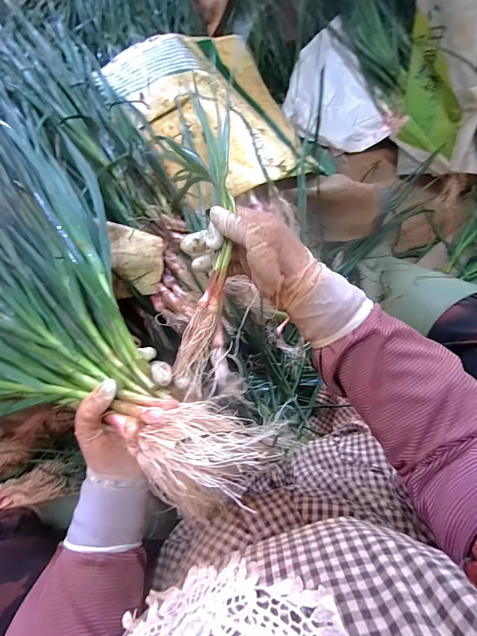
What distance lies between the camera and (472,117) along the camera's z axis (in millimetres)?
613

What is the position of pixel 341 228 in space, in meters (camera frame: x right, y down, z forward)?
(0.199, -0.173, 0.612)

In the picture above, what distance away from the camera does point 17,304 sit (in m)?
0.331

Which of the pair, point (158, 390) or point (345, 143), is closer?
point (158, 390)

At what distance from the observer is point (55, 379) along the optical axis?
30.9 cm

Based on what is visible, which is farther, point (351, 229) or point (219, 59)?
point (219, 59)

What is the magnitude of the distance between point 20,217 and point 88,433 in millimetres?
284

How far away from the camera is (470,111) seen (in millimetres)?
614

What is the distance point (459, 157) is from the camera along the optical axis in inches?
26.22

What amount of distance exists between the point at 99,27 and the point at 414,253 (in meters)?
0.879

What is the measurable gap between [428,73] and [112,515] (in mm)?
929

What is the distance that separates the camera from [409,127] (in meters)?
0.698

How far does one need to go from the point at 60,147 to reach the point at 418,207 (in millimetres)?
733

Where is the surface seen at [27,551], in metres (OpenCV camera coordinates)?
(-0.206, 0.228, 0.309)

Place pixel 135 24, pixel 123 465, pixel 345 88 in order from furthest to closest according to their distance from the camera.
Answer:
pixel 345 88
pixel 135 24
pixel 123 465

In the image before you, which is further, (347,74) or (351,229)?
(347,74)

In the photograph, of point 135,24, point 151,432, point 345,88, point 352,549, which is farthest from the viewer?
point 345,88

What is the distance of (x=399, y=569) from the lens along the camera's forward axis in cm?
17.1

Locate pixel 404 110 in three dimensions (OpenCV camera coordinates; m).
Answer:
(0.377, -0.470, 0.716)

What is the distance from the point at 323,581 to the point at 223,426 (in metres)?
0.124

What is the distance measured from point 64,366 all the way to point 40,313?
0.204 feet

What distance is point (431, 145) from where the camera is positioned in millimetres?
694

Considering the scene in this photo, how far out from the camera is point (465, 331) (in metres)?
0.398
